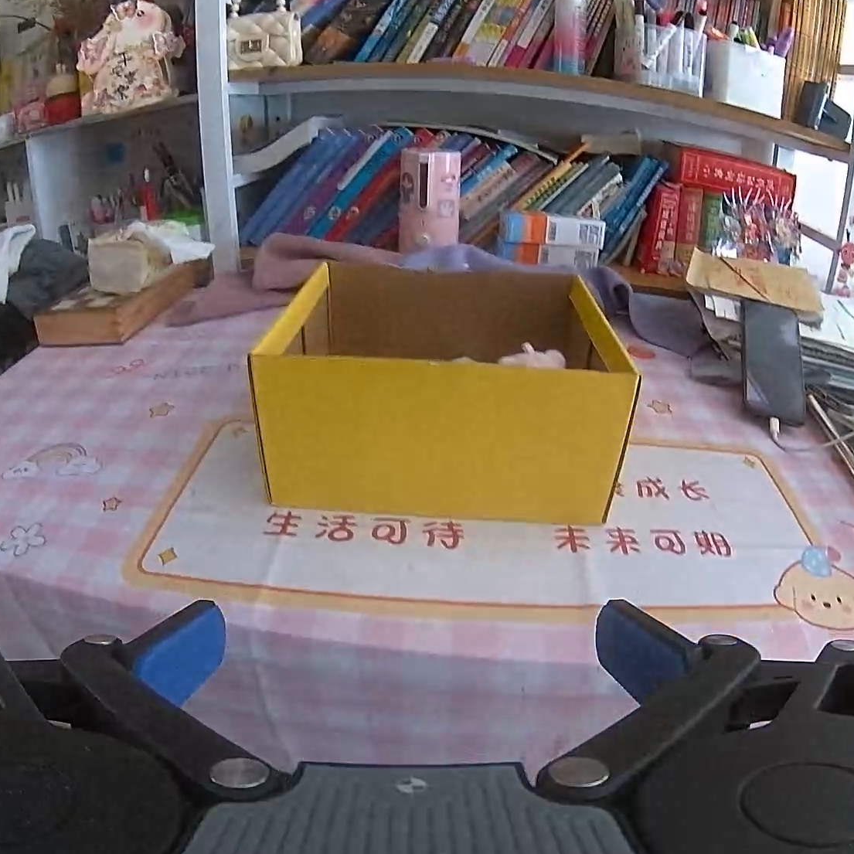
(1) Determine the physical width of the yellow cardboard box. Tell me briefly.
Solution: Roughly 23.4 cm.
(2) Report the depth value at the wooden tray. Answer in a sentence.
Solution: The wooden tray sits about 62.5 cm away.
